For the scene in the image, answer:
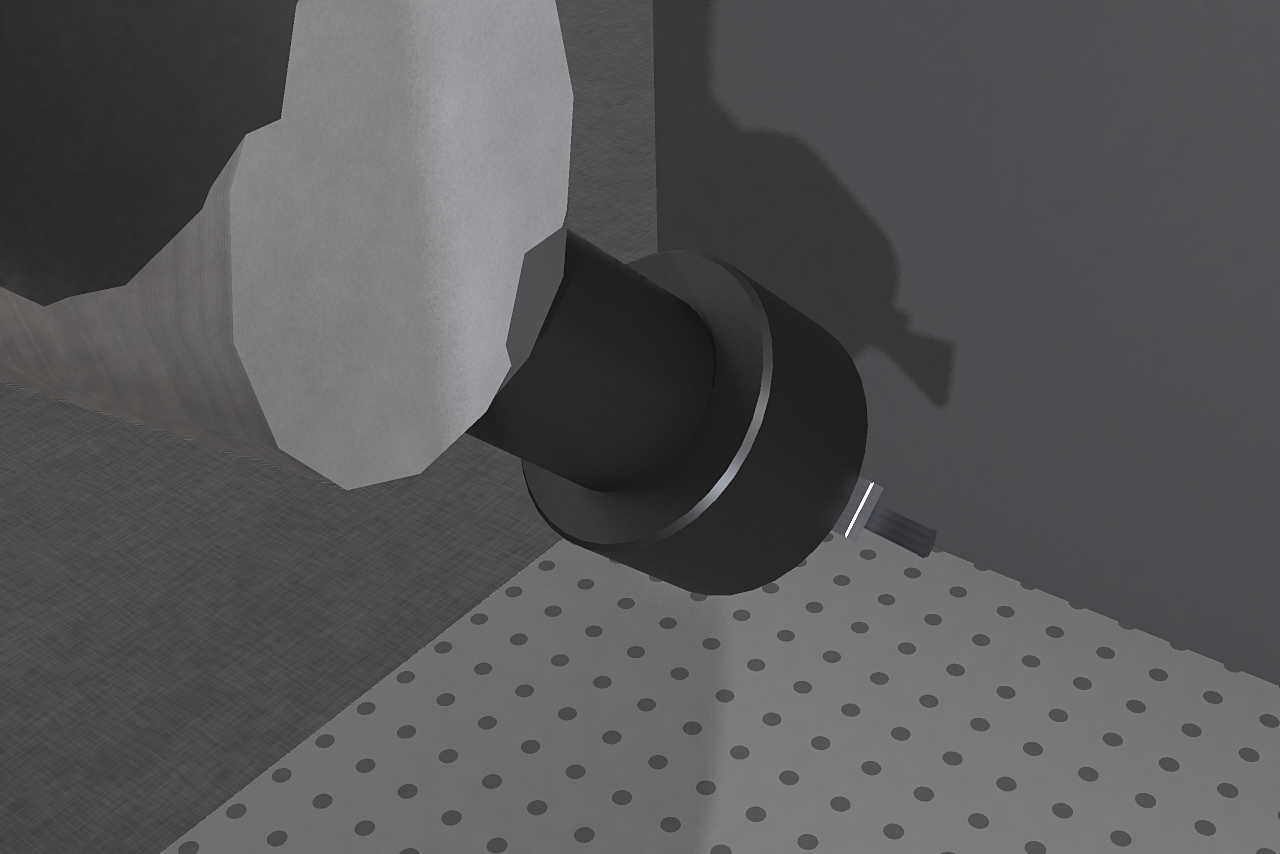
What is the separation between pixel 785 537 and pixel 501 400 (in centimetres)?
9.6

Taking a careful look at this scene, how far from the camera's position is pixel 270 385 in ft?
0.860

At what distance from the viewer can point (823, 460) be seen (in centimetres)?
41.1

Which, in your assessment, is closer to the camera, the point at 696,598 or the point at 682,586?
the point at 682,586

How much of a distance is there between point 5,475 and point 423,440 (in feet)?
6.083

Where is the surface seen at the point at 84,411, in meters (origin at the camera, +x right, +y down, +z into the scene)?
(-0.743, -0.021, 2.122)

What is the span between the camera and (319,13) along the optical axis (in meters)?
0.250

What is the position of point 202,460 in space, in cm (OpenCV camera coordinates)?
(-55.7, 4.3, 201.8)

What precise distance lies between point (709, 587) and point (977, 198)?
0.752ft

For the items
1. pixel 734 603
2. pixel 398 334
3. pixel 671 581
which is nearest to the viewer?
pixel 398 334

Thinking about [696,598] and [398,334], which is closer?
[398,334]

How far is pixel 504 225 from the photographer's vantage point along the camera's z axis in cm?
31.8

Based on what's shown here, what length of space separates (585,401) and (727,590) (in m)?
0.089

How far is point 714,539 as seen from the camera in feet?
1.326

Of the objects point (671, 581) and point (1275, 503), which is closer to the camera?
point (671, 581)

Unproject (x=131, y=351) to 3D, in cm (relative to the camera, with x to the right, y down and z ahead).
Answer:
(-8.6, -1.3, 26.8)

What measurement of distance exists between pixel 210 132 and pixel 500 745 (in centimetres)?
39.2

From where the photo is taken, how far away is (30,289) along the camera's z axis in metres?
0.259

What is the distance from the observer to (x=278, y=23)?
0.239 meters

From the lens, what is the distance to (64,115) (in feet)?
0.659

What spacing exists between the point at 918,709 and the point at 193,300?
1.346 ft

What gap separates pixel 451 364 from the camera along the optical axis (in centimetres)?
31.2

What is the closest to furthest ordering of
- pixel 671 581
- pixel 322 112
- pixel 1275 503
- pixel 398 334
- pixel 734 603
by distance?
pixel 322 112 < pixel 398 334 < pixel 671 581 < pixel 1275 503 < pixel 734 603
